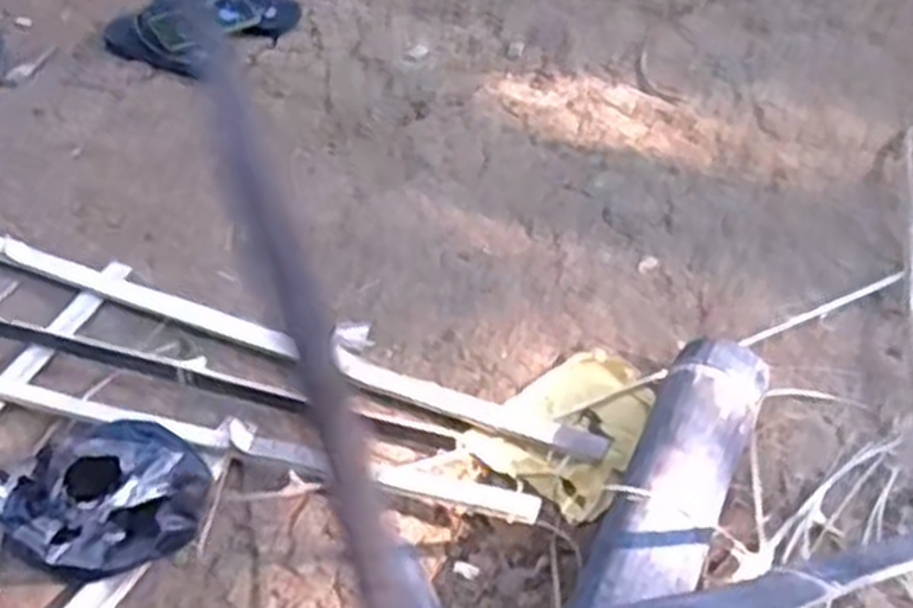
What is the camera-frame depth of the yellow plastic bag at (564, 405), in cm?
108.2
